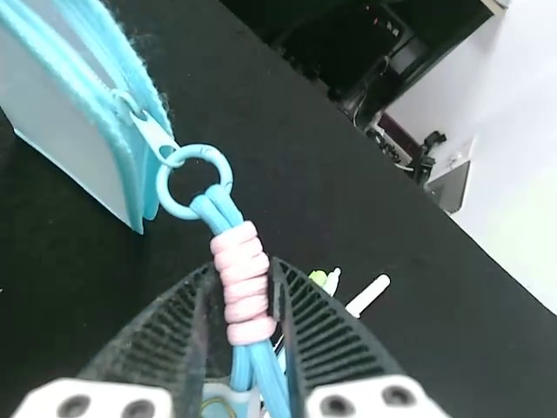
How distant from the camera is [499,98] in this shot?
1.640m

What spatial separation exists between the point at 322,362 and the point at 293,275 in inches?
1.46

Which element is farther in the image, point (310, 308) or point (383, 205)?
point (383, 205)

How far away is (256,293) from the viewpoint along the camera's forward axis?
12.5 centimetres

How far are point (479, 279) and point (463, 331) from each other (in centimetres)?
8.5

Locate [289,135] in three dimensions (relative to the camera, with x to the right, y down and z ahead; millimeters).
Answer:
(17, -78, 438)

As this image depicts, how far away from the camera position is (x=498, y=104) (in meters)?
1.639

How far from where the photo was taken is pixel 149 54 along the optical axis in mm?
390

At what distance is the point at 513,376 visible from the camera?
0.445m

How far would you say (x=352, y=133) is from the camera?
49.5 centimetres

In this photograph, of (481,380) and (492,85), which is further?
(492,85)

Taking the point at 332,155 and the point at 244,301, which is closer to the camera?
the point at 244,301

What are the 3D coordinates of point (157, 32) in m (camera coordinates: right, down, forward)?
(-0.121, -0.178, 0.407)

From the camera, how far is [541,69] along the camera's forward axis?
4.894 ft

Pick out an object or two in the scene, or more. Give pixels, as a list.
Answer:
- pink-wrapped cord (241, 283)

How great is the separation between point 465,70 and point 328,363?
1.998 meters

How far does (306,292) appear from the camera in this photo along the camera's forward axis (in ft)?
0.379

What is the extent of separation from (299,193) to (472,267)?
0.831 feet
